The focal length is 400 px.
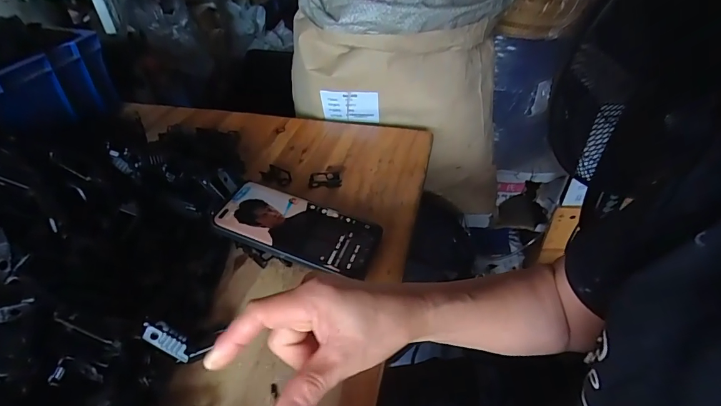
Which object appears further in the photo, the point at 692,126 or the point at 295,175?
the point at 692,126

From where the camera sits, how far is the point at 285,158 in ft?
1.819

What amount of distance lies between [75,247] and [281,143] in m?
0.308

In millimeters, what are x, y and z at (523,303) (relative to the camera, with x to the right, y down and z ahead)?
(137, 84, 332)

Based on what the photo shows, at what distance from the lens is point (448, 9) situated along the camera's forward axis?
53.0cm

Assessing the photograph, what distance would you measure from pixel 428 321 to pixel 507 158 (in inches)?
29.37

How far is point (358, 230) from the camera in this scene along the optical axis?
0.415 m

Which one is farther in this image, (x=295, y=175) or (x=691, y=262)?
(x=295, y=175)

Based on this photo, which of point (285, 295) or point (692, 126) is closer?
point (285, 295)

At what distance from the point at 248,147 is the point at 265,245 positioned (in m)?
0.216

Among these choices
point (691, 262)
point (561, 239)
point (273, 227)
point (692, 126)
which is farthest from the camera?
point (561, 239)

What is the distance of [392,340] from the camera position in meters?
0.255

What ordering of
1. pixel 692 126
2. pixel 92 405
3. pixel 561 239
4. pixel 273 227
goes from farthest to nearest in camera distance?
pixel 561 239
pixel 692 126
pixel 273 227
pixel 92 405

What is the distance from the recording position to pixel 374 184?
50.2cm

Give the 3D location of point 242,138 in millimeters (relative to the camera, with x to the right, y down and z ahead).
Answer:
(-167, -92, 564)

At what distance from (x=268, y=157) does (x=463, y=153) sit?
32.9 centimetres

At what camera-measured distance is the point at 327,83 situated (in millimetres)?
607

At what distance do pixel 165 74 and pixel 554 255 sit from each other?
123.6cm

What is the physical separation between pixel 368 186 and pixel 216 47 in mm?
1006

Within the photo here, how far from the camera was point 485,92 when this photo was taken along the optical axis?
66.7cm

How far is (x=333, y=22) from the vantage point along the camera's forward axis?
0.531 m

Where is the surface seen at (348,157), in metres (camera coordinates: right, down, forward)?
(-0.017, -0.063, 0.547)

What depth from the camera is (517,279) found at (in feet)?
1.159
